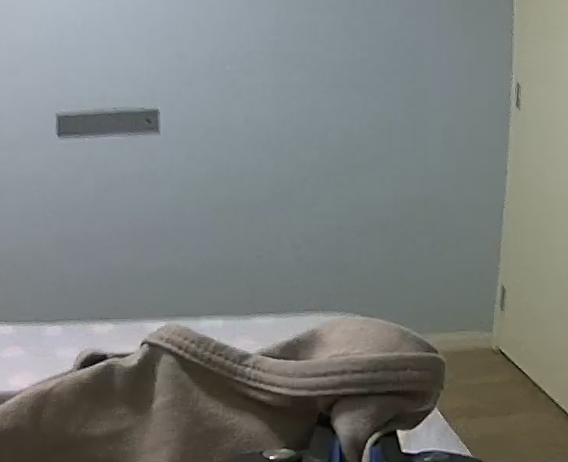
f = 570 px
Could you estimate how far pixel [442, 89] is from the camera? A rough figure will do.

about 220 centimeters

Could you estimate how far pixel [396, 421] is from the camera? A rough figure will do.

about 12 centimeters

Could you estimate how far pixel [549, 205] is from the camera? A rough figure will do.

about 200 centimeters

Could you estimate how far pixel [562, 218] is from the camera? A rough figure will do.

about 192 centimeters

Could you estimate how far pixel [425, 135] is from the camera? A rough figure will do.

about 223 centimeters

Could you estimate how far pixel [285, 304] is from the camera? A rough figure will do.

about 227 centimeters

